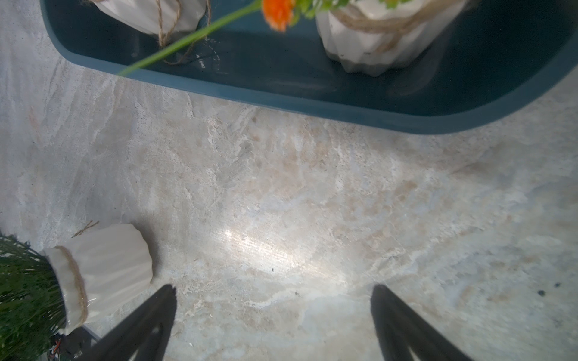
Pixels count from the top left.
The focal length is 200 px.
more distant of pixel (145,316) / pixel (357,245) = Pixel (357,245).
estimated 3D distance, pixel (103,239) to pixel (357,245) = 0.265 m.
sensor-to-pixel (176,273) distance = 0.258 m.
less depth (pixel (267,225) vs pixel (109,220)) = Pixel (267,225).
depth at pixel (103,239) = 0.222 m.
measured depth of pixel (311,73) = 0.170 m.
